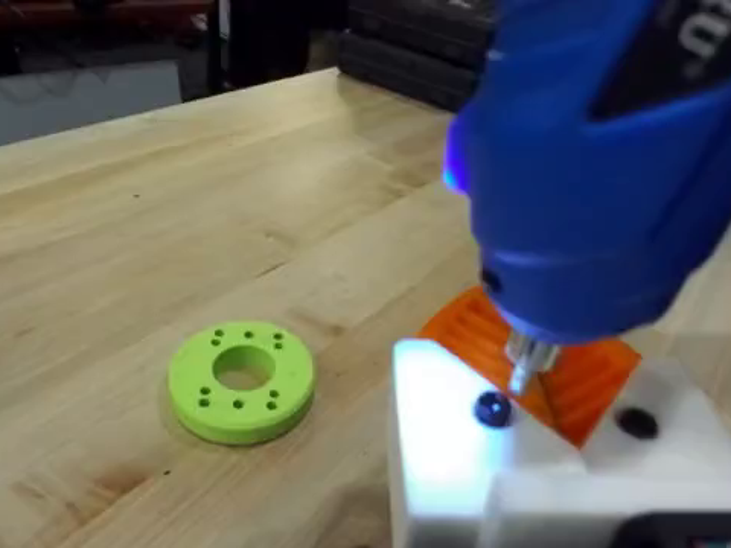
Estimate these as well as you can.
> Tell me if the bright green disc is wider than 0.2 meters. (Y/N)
N.
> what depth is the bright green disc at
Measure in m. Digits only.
0.314
